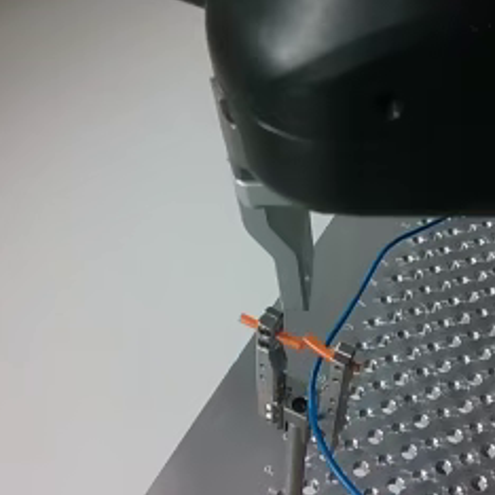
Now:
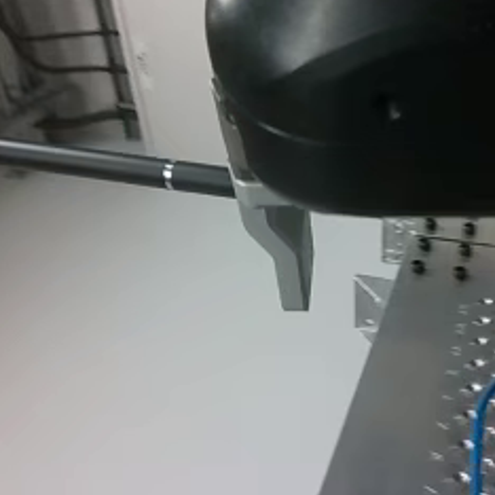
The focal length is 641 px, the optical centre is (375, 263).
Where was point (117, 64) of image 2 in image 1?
out of view
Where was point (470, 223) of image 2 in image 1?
hidden
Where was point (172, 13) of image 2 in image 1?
out of view
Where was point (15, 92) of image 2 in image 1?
out of view
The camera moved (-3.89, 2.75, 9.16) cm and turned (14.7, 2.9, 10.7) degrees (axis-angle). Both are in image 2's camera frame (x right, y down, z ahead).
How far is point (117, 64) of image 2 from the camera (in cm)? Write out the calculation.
Match in image 1: out of view, so can't triangulate
Estimated depth ≈ 209.6 cm
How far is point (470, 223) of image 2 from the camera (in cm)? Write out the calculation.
Match in image 1: hidden, so can't triangulate
Estimated depth ≈ 49.5 cm
